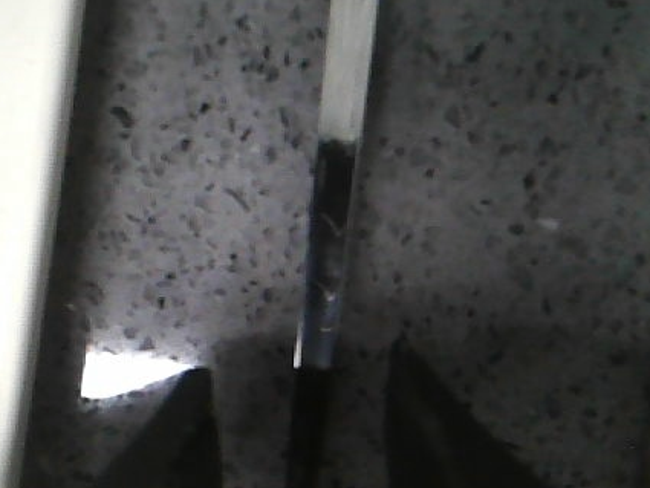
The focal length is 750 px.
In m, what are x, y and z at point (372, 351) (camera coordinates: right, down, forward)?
(0.008, 0.018, 0.130)

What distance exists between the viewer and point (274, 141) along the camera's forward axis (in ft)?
0.423

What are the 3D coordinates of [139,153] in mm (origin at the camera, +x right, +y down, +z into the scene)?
(-32, -16, 129)

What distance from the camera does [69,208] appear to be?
130mm

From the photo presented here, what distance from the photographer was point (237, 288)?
130mm

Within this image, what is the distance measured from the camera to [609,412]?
0.130 metres

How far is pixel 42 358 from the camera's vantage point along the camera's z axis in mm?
131

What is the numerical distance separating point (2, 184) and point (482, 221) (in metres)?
0.083

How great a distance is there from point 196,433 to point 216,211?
0.046m

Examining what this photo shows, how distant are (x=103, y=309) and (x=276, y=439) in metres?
0.037

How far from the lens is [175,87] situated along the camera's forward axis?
0.129 metres

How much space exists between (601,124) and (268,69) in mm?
57

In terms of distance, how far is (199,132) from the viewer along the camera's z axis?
5.08 inches

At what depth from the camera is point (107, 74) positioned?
129 millimetres

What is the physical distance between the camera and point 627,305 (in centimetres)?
12.9

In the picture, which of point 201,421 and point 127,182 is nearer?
point 201,421

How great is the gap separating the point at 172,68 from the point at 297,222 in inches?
1.36

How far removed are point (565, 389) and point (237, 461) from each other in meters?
0.056

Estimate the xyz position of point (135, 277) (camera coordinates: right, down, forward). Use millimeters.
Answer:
(-33, 6, 130)

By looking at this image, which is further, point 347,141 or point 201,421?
point 347,141
